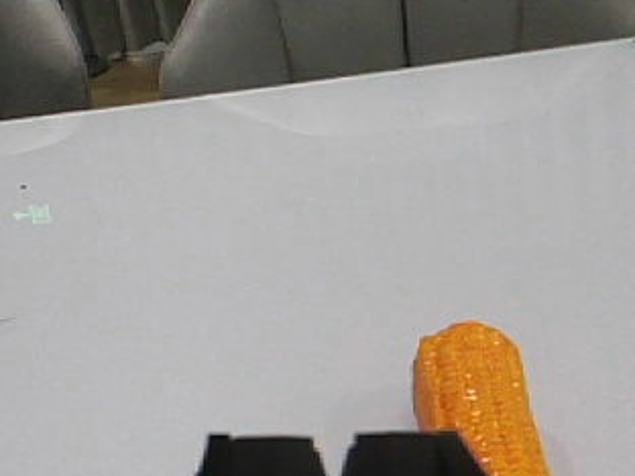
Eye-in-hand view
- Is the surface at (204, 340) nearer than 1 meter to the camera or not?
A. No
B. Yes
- B
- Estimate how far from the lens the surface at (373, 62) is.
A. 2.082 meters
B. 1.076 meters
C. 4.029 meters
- B
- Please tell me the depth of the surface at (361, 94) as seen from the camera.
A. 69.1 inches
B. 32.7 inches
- B
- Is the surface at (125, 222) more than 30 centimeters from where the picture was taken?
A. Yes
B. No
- A
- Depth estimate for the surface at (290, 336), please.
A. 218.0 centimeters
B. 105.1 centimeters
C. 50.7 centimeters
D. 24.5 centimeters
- C
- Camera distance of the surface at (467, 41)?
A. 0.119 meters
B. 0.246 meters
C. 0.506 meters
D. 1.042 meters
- D
